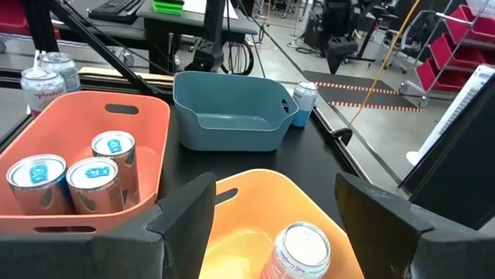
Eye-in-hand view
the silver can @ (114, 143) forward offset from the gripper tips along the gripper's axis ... 21.8 cm.
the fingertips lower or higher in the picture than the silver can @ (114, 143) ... Lower.
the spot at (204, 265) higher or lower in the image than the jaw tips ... Lower.
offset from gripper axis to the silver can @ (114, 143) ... 19.6 cm to the left, then 6.7 cm down.
